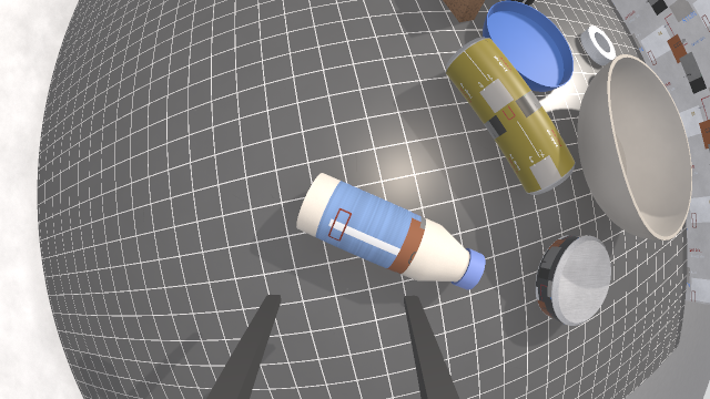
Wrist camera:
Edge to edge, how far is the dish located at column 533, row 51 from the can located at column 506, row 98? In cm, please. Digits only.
1.6
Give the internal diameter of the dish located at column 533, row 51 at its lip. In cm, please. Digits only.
11.2
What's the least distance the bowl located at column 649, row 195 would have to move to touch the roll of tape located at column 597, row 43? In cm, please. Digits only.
6.3
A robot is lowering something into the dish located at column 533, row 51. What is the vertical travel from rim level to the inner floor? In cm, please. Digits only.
1.6
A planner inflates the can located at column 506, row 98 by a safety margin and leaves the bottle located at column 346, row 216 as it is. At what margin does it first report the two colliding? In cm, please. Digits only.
6.7
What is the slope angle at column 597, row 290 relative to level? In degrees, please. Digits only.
0
